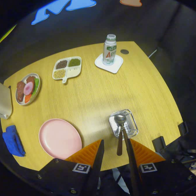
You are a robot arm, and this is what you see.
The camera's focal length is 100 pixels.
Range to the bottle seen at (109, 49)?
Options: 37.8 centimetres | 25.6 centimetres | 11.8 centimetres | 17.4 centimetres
37.8 centimetres

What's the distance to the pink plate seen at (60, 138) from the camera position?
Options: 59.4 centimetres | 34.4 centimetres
34.4 centimetres

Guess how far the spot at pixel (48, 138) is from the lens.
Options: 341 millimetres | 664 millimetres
341 millimetres

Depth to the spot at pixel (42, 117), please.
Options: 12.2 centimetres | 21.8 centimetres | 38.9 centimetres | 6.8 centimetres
38.9 centimetres

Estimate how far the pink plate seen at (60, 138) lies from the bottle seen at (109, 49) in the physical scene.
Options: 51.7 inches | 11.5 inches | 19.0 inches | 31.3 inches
19.0 inches

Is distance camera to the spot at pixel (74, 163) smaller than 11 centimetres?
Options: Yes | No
Yes

